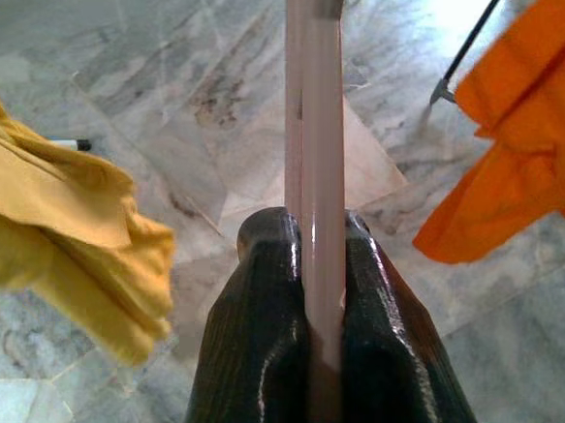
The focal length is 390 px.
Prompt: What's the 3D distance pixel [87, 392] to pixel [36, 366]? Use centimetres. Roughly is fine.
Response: 11 cm

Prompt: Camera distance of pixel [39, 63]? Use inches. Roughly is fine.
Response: 40 in

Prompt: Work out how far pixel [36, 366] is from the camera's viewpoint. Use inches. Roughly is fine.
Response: 28 in

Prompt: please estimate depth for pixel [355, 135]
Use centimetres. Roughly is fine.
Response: 97 cm

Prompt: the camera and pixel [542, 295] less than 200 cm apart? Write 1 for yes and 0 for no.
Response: 1

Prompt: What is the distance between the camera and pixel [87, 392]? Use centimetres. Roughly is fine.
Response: 68 cm

